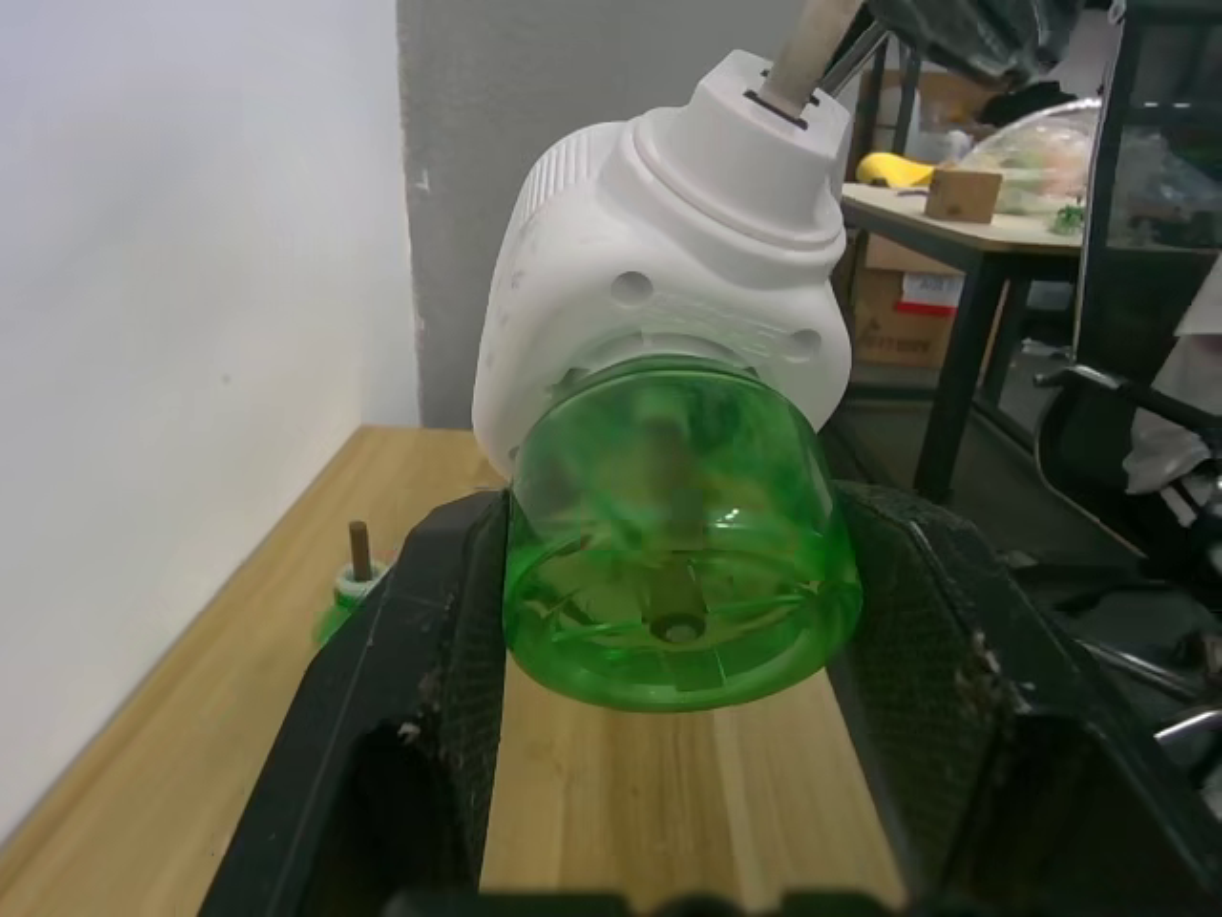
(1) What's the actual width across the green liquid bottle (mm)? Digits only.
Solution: 38
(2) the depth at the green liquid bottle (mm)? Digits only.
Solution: 80
